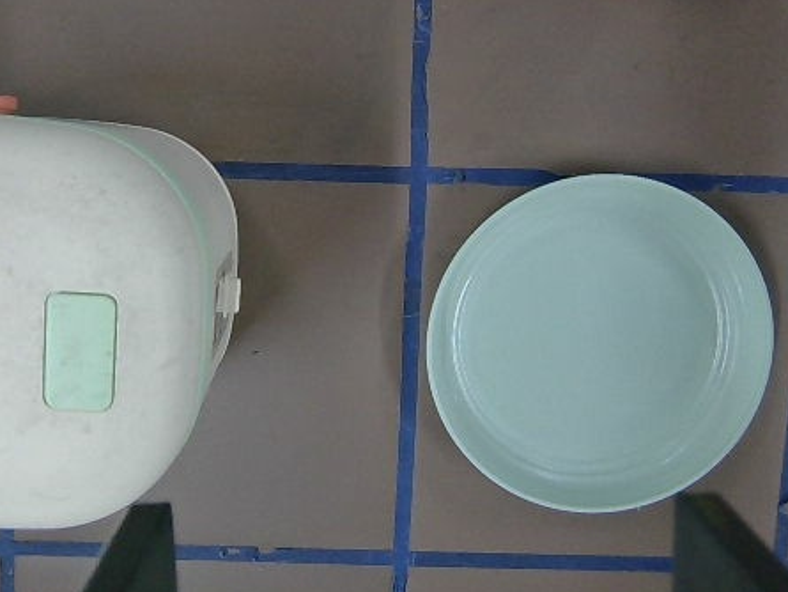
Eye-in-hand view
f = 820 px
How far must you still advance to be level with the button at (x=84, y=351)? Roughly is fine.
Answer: 6 in
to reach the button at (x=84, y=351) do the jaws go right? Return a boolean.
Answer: False
